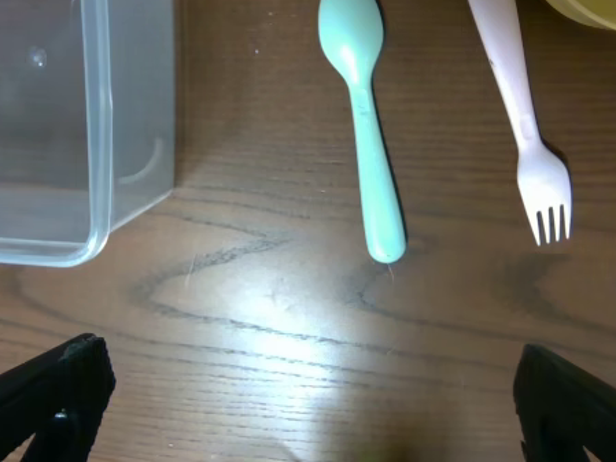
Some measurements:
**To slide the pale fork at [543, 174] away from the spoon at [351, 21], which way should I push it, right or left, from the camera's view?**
Right

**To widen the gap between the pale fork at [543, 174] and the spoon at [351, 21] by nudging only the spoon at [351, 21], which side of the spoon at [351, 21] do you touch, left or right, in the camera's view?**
Right

